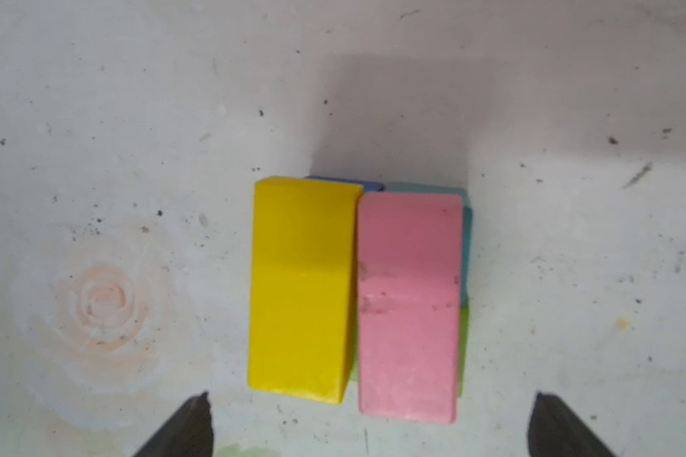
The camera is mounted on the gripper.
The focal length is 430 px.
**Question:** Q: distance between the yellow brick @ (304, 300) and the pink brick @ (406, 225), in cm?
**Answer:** 3.7 centimetres

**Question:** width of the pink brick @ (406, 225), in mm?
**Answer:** 28 millimetres

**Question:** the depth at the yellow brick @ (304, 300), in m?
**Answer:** 0.126 metres

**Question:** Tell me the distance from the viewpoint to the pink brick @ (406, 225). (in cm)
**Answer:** 11.8 centimetres

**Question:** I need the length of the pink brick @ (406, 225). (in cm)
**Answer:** 6.2 centimetres

